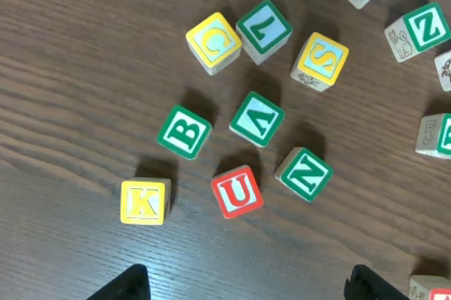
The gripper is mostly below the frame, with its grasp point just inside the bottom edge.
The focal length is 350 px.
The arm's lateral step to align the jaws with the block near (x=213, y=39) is 2.2 centimetres left.
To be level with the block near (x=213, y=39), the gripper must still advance 18.7 centimetres.
